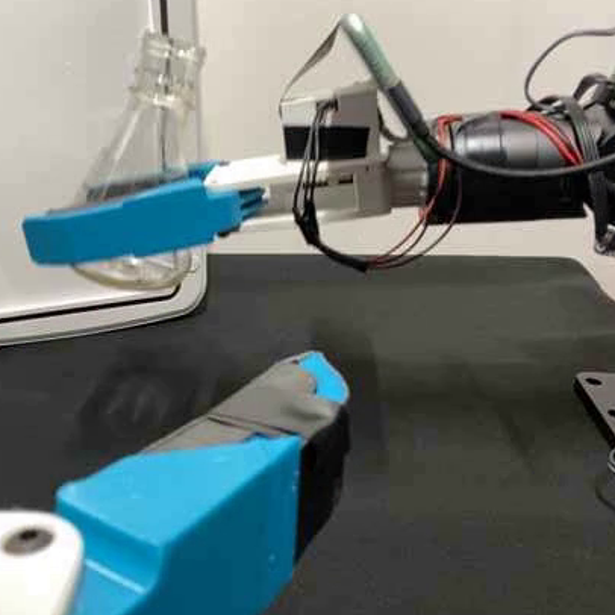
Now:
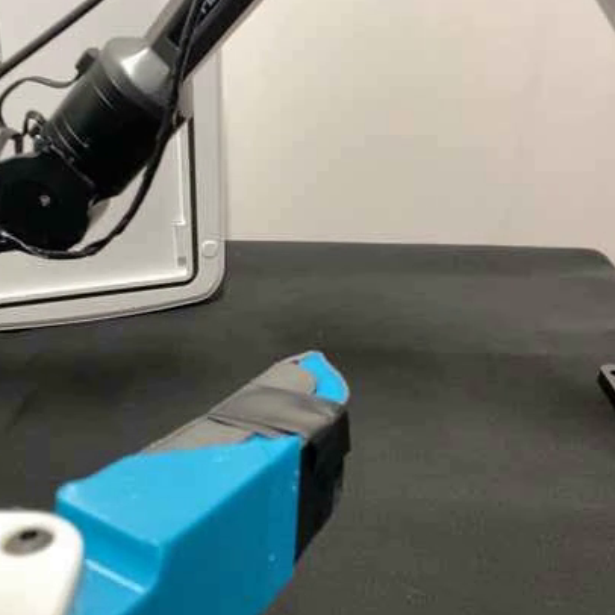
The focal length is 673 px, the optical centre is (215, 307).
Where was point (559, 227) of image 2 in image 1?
[535, 237]
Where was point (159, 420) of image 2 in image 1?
[144, 435]
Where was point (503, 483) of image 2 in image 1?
[483, 493]
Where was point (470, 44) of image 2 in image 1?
[445, 59]
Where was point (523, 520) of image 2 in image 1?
[503, 529]
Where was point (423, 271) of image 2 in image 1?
[403, 282]
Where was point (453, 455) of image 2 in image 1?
[434, 465]
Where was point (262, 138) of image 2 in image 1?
[243, 152]
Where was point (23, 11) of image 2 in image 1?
[3, 30]
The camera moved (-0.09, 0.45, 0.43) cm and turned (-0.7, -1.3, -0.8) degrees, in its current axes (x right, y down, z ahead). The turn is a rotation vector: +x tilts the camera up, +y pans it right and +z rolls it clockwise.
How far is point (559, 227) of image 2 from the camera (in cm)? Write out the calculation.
In image 1: (535, 237)
Lens distortion: small
Corrected for the turn = (535, 237) rotated by (0.7, 1.3, 0.8) degrees = (555, 232)
Parallax in y = 232 − 227 = 5 px, too small to triangulate
Depth ≈ 76.5 cm
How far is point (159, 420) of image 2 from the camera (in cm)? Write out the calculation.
In image 1: (144, 435)
Lens distortion: small
Corrected for the turn = (144, 435) rotated by (0.7, 1.3, 0.8) degrees = (158, 425)
Parallax in y = 425 − 420 = 5 px, too small to triangulate
Depth ≈ 46.4 cm
